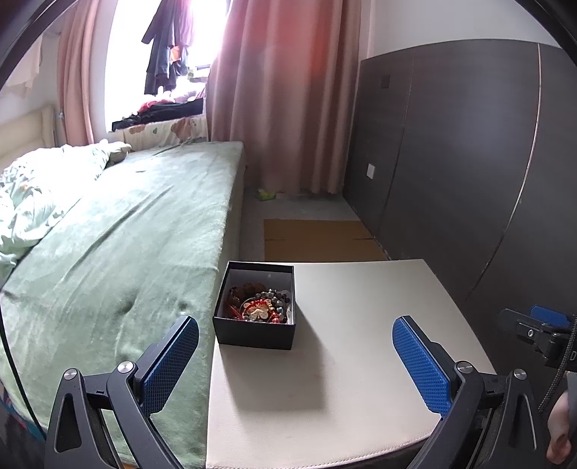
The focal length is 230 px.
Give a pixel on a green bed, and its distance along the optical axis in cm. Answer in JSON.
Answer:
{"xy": [123, 233], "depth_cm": 50.4}

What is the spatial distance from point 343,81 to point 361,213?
3.207ft

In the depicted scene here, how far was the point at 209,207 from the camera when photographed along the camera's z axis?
64.8 cm

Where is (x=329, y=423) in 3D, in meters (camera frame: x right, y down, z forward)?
(0.046, 0.215, 0.198)

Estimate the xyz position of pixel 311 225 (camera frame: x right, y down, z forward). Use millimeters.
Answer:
(145, -57, 1481)

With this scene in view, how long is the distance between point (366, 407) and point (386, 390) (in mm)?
38

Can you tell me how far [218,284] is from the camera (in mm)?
420

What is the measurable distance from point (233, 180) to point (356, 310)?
2.346ft

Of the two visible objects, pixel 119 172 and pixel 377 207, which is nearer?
pixel 119 172

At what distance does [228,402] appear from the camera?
0.21m

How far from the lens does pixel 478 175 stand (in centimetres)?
58.2

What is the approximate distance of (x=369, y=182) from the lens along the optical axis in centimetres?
143.8

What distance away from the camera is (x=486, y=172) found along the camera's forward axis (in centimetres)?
54.4

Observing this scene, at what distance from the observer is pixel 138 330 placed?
0.28 m

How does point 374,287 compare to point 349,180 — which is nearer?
point 374,287

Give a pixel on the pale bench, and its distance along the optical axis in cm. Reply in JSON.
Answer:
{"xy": [368, 365], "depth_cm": 26.9}

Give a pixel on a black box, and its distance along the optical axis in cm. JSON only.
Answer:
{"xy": [255, 333], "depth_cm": 26.8}

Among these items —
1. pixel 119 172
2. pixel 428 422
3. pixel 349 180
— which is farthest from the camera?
pixel 349 180

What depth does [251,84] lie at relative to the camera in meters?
1.34

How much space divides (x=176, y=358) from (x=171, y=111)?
6.395 feet
